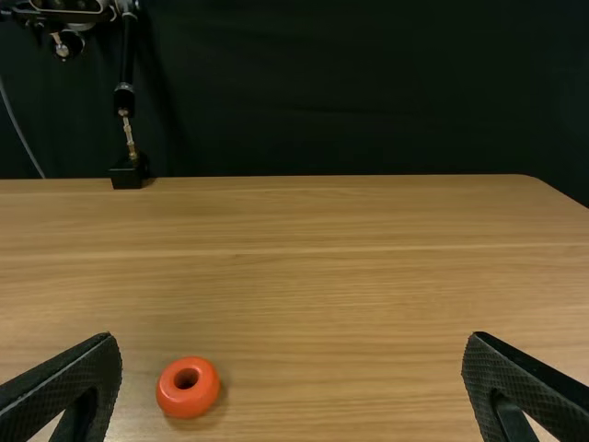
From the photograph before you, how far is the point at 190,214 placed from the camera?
503 millimetres

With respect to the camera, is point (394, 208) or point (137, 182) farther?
point (137, 182)

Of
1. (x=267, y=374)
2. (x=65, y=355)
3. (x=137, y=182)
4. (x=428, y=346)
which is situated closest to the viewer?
(x=65, y=355)

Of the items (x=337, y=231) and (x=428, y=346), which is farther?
(x=337, y=231)

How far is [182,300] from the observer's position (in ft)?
1.145

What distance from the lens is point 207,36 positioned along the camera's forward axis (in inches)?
24.05

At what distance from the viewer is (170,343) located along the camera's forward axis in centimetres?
30.3

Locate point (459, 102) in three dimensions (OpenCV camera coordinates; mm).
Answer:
(312, -219, 646)

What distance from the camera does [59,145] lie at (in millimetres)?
699

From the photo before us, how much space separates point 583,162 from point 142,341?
82.6 centimetres

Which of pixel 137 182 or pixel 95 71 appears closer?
pixel 137 182

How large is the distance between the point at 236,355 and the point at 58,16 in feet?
1.481

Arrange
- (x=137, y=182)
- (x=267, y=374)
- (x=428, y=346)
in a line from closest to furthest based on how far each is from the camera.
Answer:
(x=267, y=374)
(x=428, y=346)
(x=137, y=182)

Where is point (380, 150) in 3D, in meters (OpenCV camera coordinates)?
(0.177, -0.139, 0.690)

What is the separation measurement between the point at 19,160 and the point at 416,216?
0.764m

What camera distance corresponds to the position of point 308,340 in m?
0.307

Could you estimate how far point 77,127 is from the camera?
681mm

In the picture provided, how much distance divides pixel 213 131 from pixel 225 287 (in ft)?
1.327

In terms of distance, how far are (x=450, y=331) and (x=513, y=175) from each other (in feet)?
1.482

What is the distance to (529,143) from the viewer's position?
0.674m

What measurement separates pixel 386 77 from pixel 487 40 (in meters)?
0.176

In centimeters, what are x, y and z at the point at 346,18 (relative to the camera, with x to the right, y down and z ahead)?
(9.7, -34.1, 59.3)

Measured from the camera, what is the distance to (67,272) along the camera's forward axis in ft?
1.271
